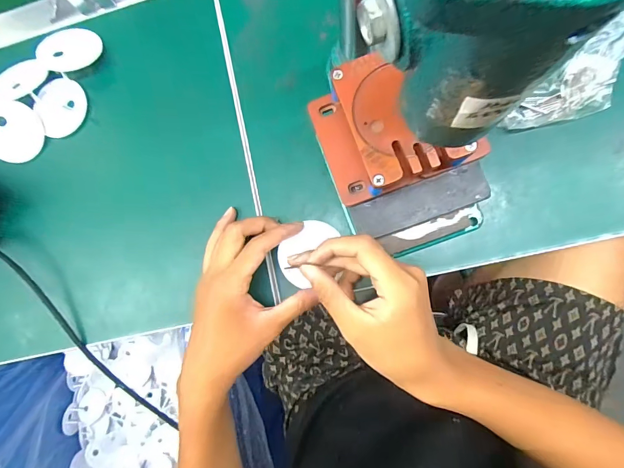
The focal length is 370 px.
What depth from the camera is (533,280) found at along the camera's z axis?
1.570 ft

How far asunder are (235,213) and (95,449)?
71.6 cm

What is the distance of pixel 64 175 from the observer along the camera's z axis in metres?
0.379

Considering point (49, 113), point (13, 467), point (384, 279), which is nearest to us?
point (384, 279)

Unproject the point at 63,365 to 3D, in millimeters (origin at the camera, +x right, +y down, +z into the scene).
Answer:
(-506, 268, 734)

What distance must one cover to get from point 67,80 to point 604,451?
581 millimetres

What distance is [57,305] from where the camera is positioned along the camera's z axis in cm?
36.7

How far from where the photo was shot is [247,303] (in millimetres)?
295

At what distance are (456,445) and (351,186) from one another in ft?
0.750

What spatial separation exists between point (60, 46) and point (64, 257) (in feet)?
0.715

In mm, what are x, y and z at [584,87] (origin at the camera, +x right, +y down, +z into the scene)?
(229, -124, 315)

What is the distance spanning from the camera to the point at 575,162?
324 millimetres

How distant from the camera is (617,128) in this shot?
31.8cm

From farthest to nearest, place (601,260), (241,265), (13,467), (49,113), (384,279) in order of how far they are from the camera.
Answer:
(13,467) → (601,260) → (49,113) → (241,265) → (384,279)

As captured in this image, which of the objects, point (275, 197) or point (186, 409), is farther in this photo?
point (275, 197)

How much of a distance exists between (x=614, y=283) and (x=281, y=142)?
16.57 inches

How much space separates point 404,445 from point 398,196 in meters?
0.208

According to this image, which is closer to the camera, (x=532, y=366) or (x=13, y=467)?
(x=532, y=366)

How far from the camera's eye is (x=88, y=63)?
37.3 centimetres

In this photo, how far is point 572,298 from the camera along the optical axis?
440 millimetres

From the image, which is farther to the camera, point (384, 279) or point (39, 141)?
point (39, 141)

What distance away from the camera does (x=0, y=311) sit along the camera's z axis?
1.691 ft

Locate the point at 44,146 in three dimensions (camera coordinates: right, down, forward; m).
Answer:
(-0.284, -0.093, 0.377)
